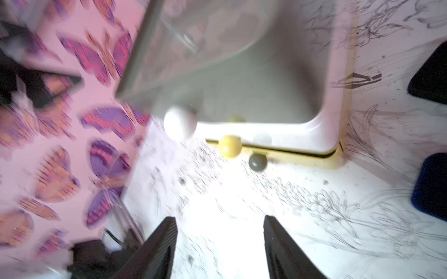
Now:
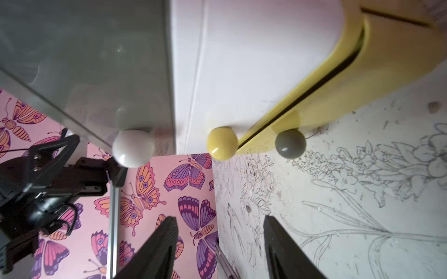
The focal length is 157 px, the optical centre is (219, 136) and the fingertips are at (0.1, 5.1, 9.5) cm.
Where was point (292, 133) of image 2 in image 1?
[263, 158]
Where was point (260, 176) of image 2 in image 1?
[209, 164]
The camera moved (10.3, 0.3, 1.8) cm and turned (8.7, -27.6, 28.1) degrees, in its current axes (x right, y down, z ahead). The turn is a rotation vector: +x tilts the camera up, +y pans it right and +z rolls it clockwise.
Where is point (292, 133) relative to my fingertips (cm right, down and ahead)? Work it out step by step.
Same point in image 1: (263, 158)
Lens distortion: small
With the camera's turn undone = (263, 158) rotated by (-8.7, 27.6, -28.1) degrees = (382, 139)
Shift in x = 382 - 292 = 90 px
Pixels from centre = 382 - 219 = 163 px
Depth = (focal length × move right - pixels from centre × move ahead) / shift = (157 × 10.3 - 163 × 1.8) / 90 = (1617.1 - 293.4) / 90 = 1323.7 / 90 = 14.7 cm
Right of the camera = (x - centre x) × depth / focal length = (292 - 219) × 14.7 / 157 = 6.8 cm
Down from the camera = (y - centre y) × depth / focal length = (133 - 136) × 14.7 / 157 = -0.3 cm
Offset = (right, down, depth) - fingertips = (6.8, -0.3, 14.7) - (0.1, 5.1, 9.5) = (6.7, -5.4, 5.2) cm
Between the fingers? no
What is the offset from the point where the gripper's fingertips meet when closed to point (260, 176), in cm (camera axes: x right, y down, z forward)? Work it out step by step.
Same point in image 1: (209, 164)
Lens distortion: small
With the camera's turn undone = (209, 164) rotated by (-8.7, 27.6, -28.1) degrees = (311, 175)
Shift in x = 311 - 260 = 51 px
Pixels from centre = 311 - 219 = 92 px
Depth = (focal length × move right - pixels from centre × move ahead) / shift = (157 × 10.3 - 92 × 1.8) / 51 = (1617.1 - 165.6) / 51 = 1451.5 / 51 = 28.5 cm
Right of the camera ≈ 7.3 cm
Down from the camera ≈ 6.7 cm
Offset = (right, down, depth) - fingertips = (7.3, 6.7, 28.5) - (0.1, 5.1, 9.5) = (7.2, 1.6, 19.0) cm
Between the fingers? no
